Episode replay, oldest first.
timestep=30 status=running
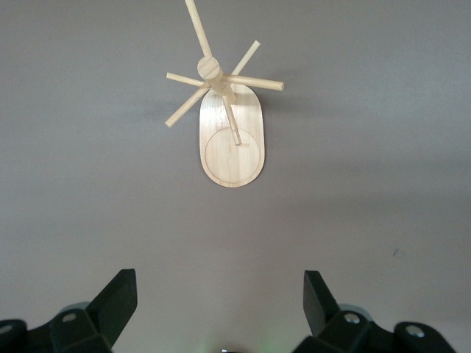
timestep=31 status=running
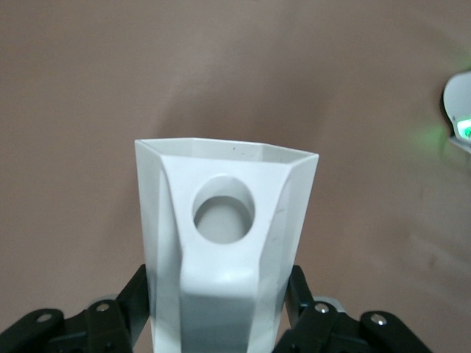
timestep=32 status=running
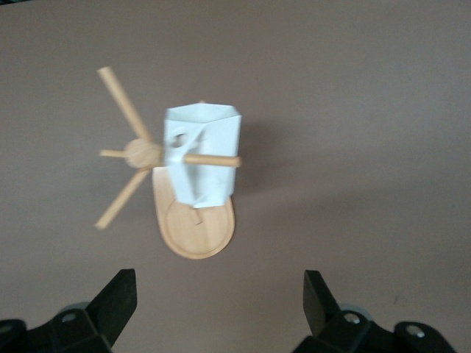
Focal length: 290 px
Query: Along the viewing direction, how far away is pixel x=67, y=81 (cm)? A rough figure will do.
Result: 51
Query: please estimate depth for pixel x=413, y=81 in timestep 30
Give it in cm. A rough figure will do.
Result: 58
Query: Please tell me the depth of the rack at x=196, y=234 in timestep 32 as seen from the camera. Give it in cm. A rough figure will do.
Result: 53
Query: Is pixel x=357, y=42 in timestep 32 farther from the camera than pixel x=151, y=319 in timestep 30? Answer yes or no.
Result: No
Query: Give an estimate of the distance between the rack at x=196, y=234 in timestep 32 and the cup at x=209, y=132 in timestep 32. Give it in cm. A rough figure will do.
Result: 30
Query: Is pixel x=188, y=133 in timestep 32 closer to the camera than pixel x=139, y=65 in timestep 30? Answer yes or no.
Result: Yes
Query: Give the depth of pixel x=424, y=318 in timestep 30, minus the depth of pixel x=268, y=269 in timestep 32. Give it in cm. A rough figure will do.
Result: 11
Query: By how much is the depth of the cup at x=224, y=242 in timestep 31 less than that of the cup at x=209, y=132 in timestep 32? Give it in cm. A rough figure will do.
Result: 15
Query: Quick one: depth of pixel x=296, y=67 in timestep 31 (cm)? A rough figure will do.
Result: 59
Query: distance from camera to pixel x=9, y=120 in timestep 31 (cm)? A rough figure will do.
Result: 48
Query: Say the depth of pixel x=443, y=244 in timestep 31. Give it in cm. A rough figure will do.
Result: 61
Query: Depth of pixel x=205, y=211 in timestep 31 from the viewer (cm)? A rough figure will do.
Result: 12
